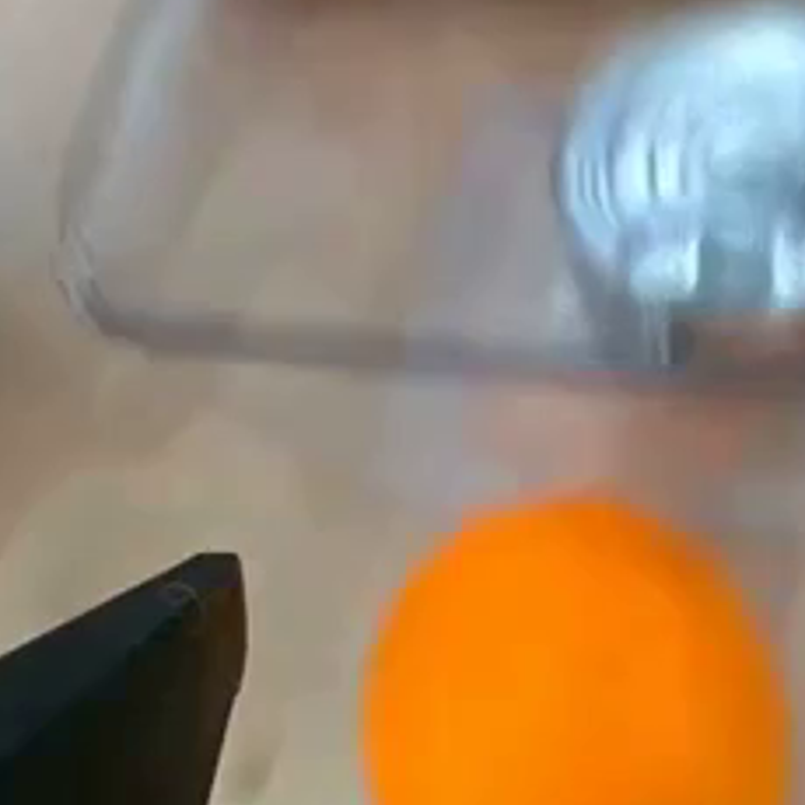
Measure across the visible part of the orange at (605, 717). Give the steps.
Real size ≈ 7.2 cm
Edge pixels: (362, 717), (785, 717)
Size in the image = 785 − 362 = 423 px
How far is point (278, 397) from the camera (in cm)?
29.1
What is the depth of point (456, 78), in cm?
33.3
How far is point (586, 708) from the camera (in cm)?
17.6
